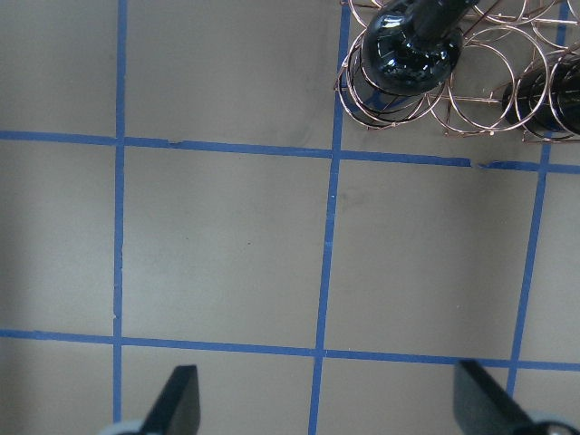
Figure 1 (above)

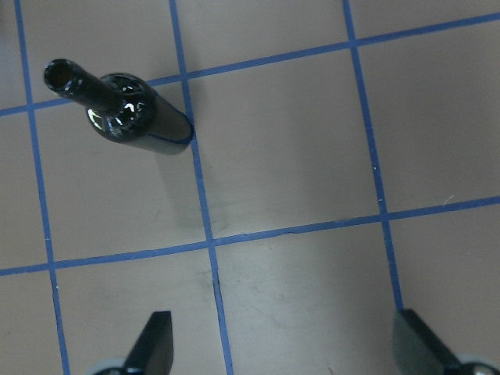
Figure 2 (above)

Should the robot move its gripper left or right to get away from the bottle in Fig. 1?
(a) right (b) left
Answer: (b)
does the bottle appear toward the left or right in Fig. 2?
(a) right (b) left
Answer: (b)
